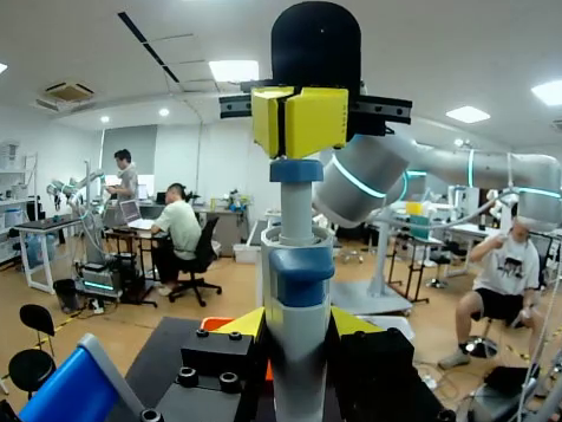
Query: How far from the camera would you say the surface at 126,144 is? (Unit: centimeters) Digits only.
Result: 505.5
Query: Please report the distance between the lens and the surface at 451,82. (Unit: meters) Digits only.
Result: 2.300
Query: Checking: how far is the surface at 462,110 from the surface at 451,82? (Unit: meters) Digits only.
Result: 1.072
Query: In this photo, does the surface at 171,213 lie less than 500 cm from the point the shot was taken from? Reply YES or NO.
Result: YES.
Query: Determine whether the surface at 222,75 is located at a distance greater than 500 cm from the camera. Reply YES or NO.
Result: NO.
